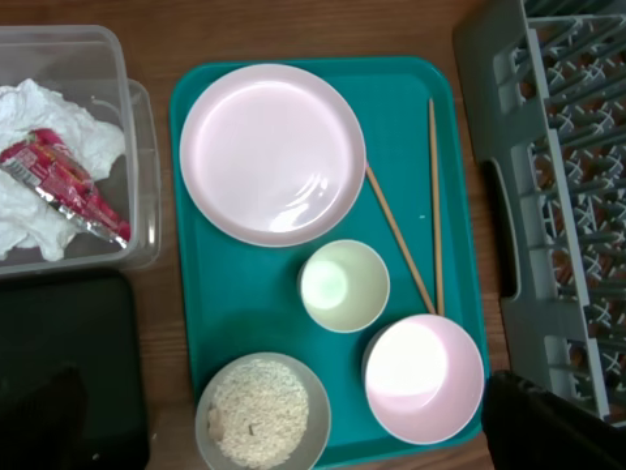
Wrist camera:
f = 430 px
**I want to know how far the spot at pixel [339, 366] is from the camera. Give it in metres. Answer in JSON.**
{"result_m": 0.435}

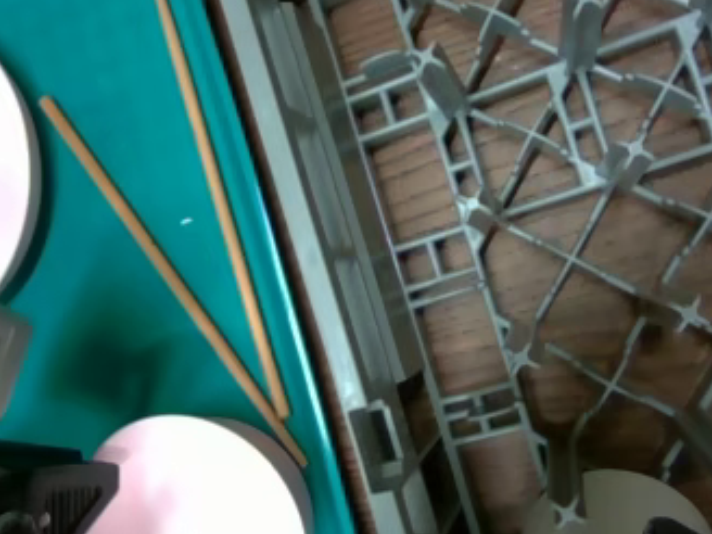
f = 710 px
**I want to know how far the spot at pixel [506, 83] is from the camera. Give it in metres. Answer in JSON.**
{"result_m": 0.303}

